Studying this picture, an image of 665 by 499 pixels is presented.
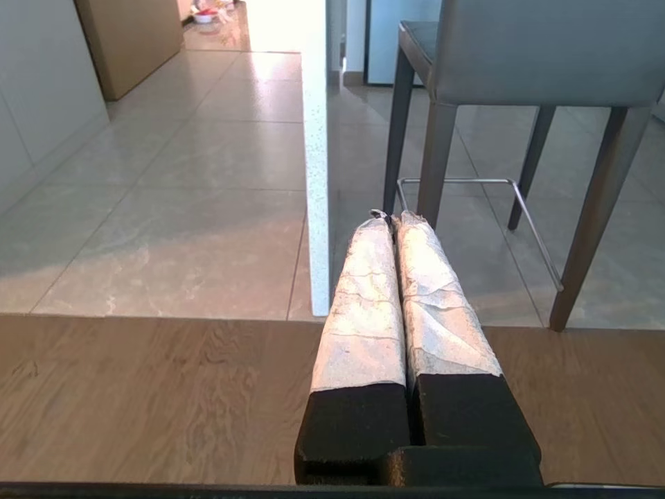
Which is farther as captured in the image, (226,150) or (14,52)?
(226,150)

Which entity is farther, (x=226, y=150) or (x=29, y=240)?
(x=226, y=150)

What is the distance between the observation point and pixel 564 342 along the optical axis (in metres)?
0.989

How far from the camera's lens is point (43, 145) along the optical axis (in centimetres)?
155.9

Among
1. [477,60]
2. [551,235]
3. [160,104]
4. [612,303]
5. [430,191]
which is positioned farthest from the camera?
[160,104]

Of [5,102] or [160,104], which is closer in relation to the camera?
[5,102]

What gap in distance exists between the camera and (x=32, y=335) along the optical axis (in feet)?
3.313

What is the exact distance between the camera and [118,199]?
1463 mm

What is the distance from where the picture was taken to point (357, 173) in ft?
5.326

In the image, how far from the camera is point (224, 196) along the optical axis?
148.4 centimetres

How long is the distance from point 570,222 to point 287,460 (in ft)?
3.672

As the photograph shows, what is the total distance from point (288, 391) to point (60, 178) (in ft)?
3.980

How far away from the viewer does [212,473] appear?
0.765 metres

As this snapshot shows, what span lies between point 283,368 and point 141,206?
0.800m

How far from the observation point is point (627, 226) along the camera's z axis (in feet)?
4.451

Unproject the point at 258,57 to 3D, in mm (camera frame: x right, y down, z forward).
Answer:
(-464, -1206, 2854)

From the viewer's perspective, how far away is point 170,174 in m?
1.602

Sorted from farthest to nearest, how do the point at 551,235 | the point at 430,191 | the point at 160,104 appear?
1. the point at 160,104
2. the point at 551,235
3. the point at 430,191

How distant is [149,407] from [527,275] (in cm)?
95.4

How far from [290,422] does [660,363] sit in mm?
807

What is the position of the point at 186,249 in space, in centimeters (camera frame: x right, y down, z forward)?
(-40.0, 0.2, 125.6)

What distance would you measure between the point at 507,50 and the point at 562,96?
0.125 m

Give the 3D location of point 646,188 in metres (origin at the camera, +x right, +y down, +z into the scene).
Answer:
(1.120, -0.216, 1.536)
